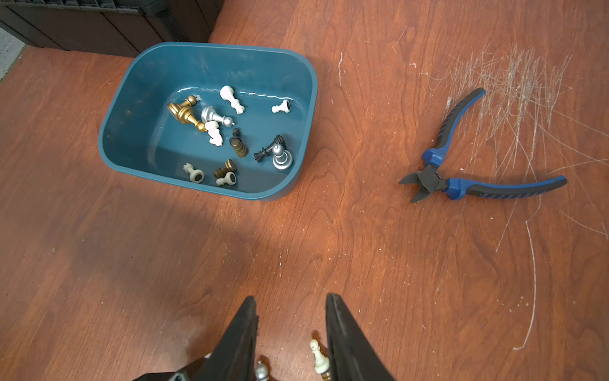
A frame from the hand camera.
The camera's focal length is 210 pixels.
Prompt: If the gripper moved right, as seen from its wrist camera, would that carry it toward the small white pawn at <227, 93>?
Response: No.

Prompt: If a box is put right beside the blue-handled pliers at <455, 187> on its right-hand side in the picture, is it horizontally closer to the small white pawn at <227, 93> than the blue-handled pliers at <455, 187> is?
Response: No.

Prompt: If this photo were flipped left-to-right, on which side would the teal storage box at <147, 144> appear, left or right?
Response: Right.

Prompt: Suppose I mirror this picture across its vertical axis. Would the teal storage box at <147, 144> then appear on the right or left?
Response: Right.

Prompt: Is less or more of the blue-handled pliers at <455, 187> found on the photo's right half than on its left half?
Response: More.

